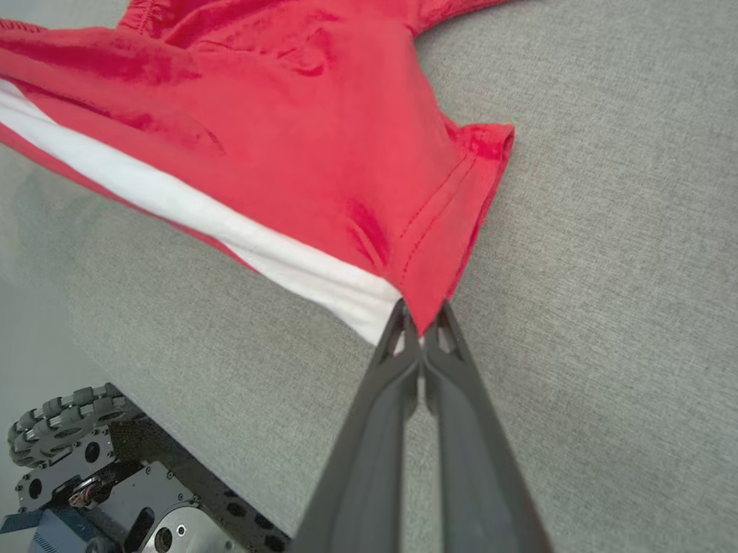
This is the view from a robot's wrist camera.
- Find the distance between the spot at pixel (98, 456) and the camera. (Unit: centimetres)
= 49.7
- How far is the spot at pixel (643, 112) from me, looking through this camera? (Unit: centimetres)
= 17.9
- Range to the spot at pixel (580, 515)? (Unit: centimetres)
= 15.3
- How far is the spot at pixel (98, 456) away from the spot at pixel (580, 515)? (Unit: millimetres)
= 563
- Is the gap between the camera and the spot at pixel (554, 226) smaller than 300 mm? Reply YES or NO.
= YES
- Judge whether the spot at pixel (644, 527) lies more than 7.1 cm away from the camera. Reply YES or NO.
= YES
